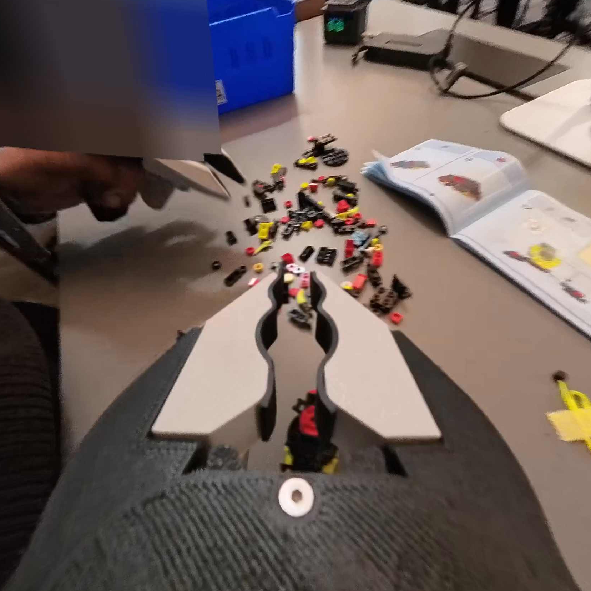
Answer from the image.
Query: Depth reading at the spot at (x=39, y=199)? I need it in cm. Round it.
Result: The distance from the camera to the spot at (x=39, y=199) is 25 cm.
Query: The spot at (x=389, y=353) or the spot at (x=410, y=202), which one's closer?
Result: Of the spot at (x=410, y=202) and the spot at (x=389, y=353), the one in front from the camera's view is the spot at (x=389, y=353).
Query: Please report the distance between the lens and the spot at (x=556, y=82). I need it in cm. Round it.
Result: The distance between the camera and the spot at (x=556, y=82) comes out to 38 cm.
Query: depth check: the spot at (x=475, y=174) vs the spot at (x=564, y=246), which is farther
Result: Between the spot at (x=475, y=174) and the spot at (x=564, y=246), the more distant from the lens is the spot at (x=475, y=174).
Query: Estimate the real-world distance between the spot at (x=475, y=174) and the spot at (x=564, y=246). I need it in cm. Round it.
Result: Measured point to point, the spot at (x=475, y=174) and the spot at (x=564, y=246) are 10 cm apart.
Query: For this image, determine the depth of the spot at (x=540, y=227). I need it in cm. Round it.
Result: The spot at (x=540, y=227) sits 25 cm from the camera.
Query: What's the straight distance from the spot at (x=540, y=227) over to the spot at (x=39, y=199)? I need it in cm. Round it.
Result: From the spot at (x=540, y=227) to the spot at (x=39, y=199) it is 44 cm.
